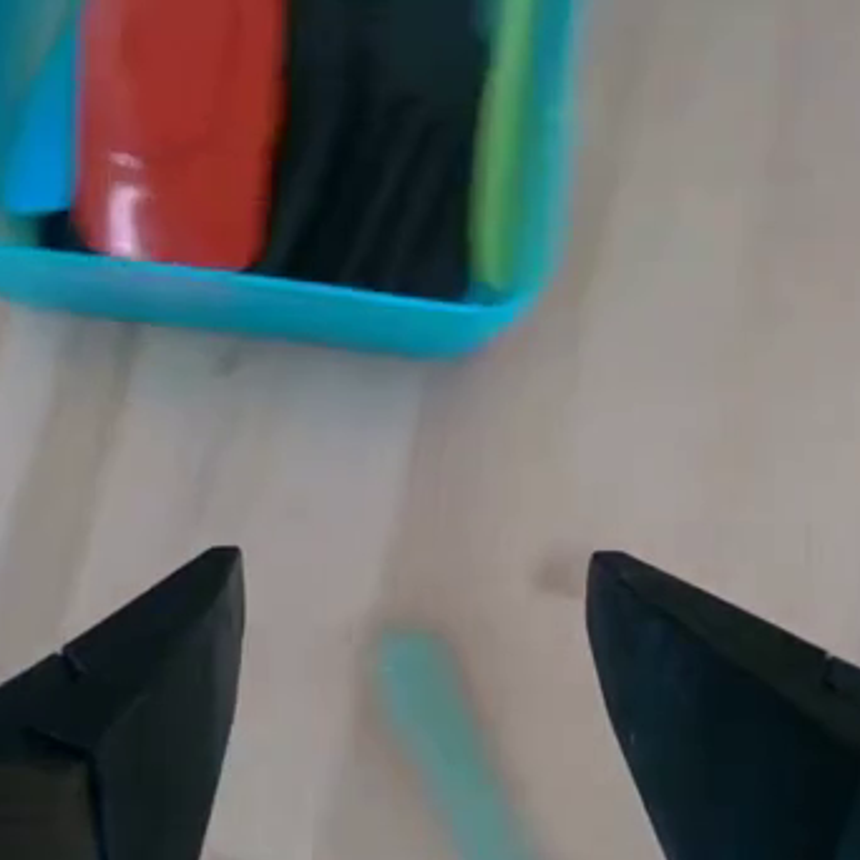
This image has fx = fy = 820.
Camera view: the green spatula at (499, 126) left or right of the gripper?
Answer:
Right, I think.
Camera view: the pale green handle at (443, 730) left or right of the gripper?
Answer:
Right, I think.
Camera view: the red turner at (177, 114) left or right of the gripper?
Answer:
Left, I think.
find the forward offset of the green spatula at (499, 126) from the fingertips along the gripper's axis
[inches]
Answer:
Approx. 5.5 inches.
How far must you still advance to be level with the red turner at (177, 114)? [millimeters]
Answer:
The red turner at (177, 114): 162 millimeters.
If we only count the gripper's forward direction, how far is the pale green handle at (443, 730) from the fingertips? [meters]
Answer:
Close to 0.100 meters.
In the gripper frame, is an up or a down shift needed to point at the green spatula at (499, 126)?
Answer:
The gripper should go up.
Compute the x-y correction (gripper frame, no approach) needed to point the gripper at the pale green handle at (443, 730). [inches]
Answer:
Shift 0.7 inches right and 4.2 inches down.
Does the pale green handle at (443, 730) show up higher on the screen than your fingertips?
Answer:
No.
